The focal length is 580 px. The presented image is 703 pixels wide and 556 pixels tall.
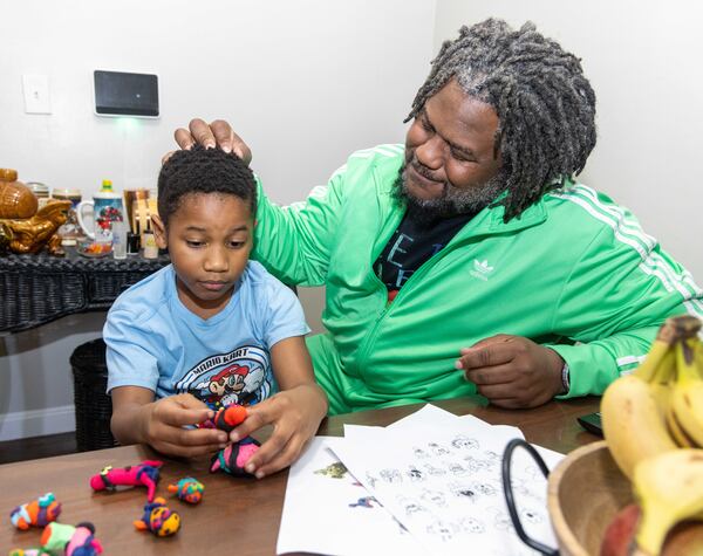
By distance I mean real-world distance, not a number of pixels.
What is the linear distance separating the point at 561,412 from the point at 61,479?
0.85m

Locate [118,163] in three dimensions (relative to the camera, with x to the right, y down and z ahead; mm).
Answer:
(-941, -464, 2330)

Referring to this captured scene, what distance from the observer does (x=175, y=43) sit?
2287mm

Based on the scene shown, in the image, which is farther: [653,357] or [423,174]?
[423,174]

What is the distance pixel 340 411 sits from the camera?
58.1 inches

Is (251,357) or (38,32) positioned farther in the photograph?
(38,32)

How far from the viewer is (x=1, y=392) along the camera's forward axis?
243 cm

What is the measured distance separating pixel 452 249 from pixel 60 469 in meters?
0.85

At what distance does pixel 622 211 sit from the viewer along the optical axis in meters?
1.33

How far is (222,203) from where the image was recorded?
1.09m

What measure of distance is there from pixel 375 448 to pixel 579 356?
476mm

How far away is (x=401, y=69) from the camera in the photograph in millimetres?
2721

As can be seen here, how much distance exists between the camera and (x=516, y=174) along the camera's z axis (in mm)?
1248

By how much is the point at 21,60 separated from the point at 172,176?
4.68 feet

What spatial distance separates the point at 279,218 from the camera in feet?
4.75

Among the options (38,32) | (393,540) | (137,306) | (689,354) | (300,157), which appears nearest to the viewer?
(689,354)

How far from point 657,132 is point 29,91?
7.04 feet

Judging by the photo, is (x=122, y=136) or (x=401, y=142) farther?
(x=401, y=142)

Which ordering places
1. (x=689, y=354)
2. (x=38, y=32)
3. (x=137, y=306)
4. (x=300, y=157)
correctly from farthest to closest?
(x=300, y=157) > (x=38, y=32) > (x=137, y=306) > (x=689, y=354)

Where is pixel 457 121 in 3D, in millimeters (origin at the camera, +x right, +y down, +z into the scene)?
(220, -326, 1194)

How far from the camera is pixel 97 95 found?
7.26ft

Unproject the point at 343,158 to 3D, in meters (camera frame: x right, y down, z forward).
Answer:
(-0.04, -0.56, 2.72)

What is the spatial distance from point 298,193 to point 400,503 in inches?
80.2
